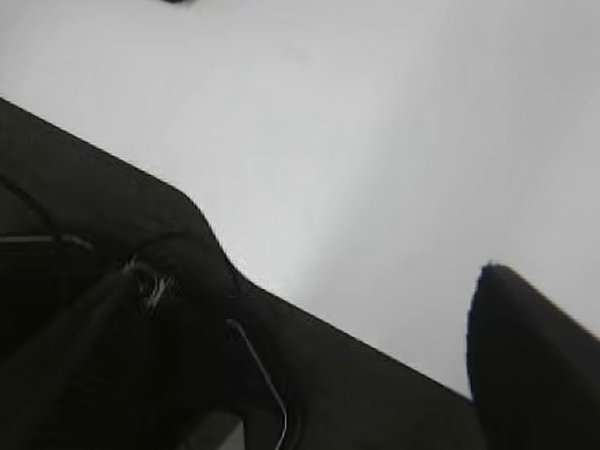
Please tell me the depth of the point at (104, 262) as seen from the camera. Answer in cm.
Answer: 109.3
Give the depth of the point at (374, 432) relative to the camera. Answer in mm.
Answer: 1039
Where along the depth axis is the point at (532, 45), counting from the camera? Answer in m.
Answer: 0.333
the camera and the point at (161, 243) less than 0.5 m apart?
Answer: No
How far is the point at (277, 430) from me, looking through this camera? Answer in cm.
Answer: 101.6
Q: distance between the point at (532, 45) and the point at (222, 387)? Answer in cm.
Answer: 80.3
